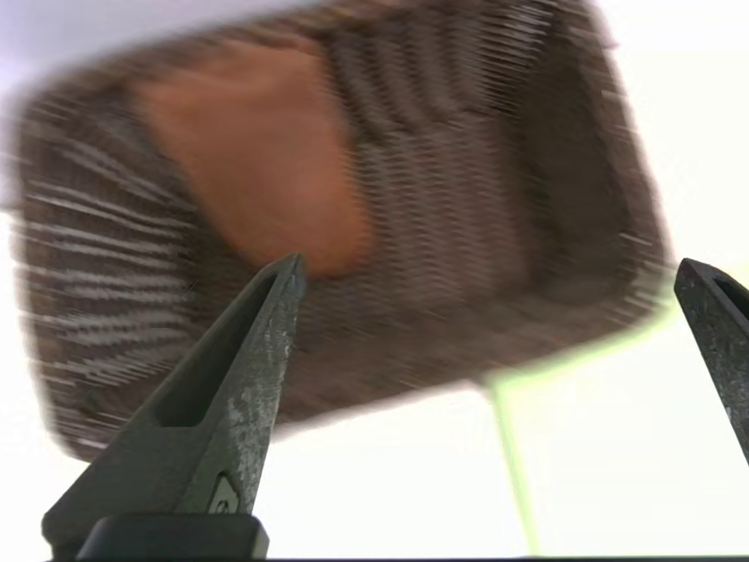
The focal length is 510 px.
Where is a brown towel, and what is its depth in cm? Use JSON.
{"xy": [241, 113], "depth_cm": 22.6}
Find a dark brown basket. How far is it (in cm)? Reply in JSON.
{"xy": [515, 270], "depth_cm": 32.4}
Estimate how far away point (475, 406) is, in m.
0.316
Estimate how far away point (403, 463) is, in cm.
31.2
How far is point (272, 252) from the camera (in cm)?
27.6
